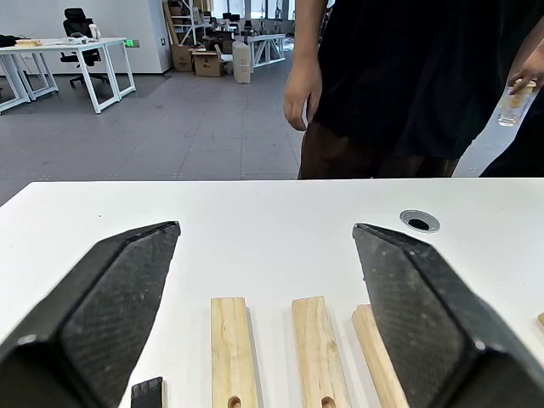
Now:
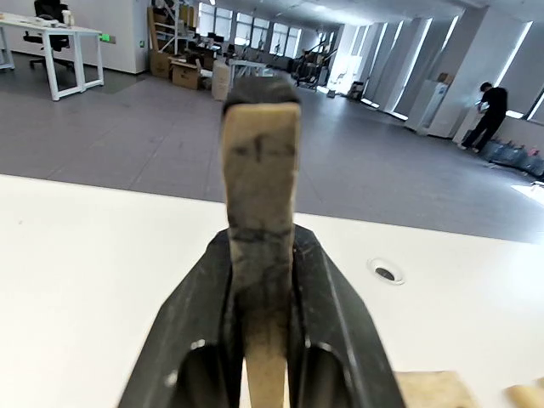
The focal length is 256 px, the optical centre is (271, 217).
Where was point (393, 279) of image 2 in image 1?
[427, 228]
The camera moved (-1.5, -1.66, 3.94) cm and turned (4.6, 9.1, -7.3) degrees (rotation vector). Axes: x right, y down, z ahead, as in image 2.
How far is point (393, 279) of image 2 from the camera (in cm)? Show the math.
In image 1: (427, 228)
Lens distortion: small
Corrected for the turn = (427, 228) rotated by (-4.6, -9.1, 7.3) degrees = (373, 263)
Disparity in x = 373 - 393 = -20 px
Pixels from centre = 373 - 271 = 102 px
Depth = (focal length * move right - pixels from centre * move ahead) / disparity = (256 * (-1.5) - 102 * 3.94) / (-20) = (-384 - 401.88) / (-20) = -785.88 / (-20) = 39.3 cm
